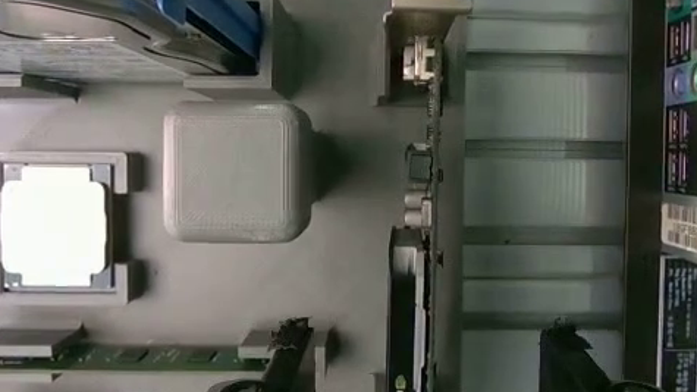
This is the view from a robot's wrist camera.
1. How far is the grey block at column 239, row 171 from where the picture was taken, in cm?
About 11.5cm.
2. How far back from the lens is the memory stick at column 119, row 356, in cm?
About 23.9cm.
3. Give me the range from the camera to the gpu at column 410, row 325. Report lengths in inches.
About 7.2in.
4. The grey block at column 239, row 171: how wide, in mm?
About 30mm.
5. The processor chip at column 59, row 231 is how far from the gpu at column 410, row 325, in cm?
About 15.6cm.
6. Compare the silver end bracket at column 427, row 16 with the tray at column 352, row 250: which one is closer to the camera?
The silver end bracket.
